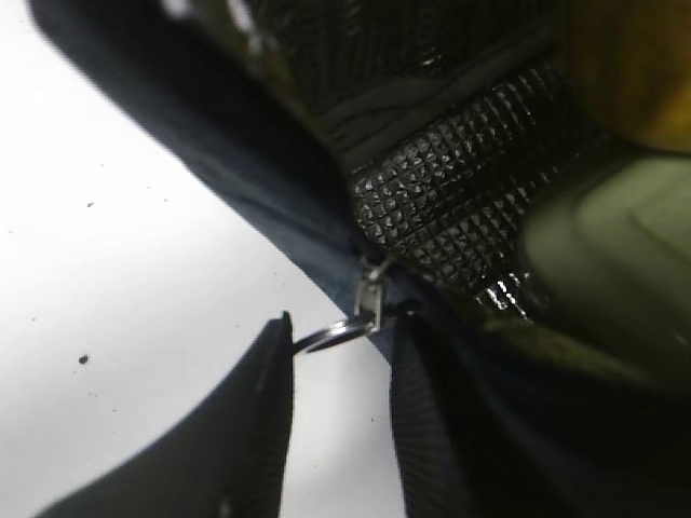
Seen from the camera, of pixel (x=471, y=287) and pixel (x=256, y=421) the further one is pixel (x=471, y=287).
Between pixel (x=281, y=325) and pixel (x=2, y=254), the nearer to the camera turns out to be pixel (x=281, y=325).
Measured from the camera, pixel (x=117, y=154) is 0.232 m away.
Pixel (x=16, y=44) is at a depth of 0.258 m.
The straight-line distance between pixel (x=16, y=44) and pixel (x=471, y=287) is 0.243 m.
